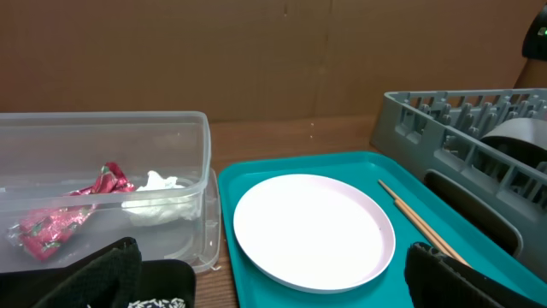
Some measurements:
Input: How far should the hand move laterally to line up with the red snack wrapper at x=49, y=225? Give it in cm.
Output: Something like 19.0 cm left.
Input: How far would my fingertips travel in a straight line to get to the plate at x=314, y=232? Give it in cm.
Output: About 24.9 cm.
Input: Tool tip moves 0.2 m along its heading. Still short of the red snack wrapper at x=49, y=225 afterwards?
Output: No.
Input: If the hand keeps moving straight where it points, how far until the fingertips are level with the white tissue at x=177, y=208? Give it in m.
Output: Something like 0.124 m.
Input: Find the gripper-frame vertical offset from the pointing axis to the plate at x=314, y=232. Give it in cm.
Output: Move the gripper 15.7 cm down.
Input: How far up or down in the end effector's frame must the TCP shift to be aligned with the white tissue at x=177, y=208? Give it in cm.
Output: The gripper should go 7.4 cm down.
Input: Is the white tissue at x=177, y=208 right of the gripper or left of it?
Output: Left, as far as I can tell.
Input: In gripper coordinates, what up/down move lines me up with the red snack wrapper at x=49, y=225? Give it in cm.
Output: You'd move 8.4 cm down.
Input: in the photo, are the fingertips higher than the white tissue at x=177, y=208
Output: No.
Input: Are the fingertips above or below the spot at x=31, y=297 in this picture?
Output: In the picture, the fingertips are above the spot at x=31, y=297.
